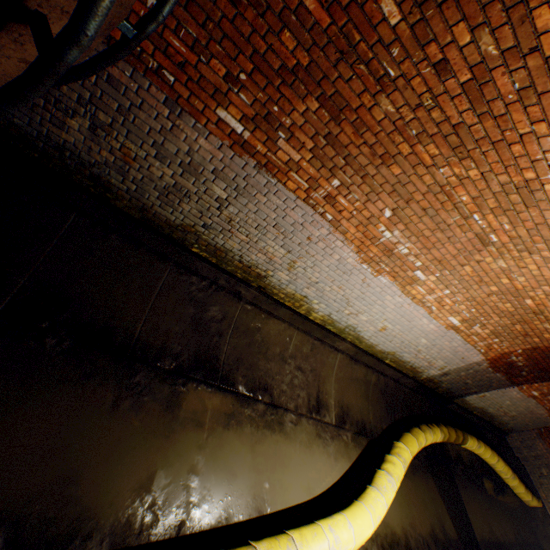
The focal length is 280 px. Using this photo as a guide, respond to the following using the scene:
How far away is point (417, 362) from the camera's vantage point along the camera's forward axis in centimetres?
635

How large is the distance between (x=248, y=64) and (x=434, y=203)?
94.8 inches

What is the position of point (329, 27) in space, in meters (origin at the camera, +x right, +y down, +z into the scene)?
(0.40, -1.83, 2.03)

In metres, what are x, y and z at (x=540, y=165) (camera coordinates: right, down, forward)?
(2.25, -0.93, 2.32)

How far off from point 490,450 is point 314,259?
877 cm

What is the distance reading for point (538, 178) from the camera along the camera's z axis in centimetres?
244

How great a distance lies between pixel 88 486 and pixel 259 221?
10.6 ft

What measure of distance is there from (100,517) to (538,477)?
543 inches

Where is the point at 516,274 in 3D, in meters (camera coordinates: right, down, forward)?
(3.35, -0.01, 3.82)

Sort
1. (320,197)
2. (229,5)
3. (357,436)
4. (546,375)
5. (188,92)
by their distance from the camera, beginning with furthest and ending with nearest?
(546,375) → (357,436) → (320,197) → (188,92) → (229,5)

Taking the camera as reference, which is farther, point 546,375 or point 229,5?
point 546,375

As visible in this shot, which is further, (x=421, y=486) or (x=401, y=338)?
(x=421, y=486)

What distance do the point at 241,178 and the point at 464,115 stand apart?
7.04 feet

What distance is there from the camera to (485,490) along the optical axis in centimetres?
814

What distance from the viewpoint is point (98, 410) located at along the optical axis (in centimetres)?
287

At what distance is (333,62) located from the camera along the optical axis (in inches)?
87.4

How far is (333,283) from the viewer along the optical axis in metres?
4.44

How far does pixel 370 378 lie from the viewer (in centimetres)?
619

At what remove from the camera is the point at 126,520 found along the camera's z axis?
259cm

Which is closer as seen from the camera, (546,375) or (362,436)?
(362,436)

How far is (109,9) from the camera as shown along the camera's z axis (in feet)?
3.63

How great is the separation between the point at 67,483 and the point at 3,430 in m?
0.72

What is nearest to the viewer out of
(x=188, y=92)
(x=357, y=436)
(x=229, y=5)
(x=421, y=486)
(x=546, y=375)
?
(x=229, y=5)
